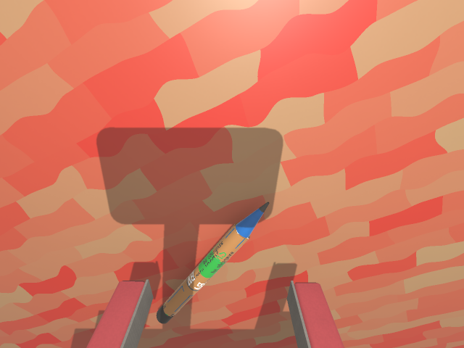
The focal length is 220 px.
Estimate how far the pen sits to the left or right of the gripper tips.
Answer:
Left: 6mm
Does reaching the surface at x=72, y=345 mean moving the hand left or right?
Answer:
Left
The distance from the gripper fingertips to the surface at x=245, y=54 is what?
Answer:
107mm
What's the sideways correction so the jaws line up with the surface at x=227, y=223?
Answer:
Right: 3mm
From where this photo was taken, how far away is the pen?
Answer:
122mm
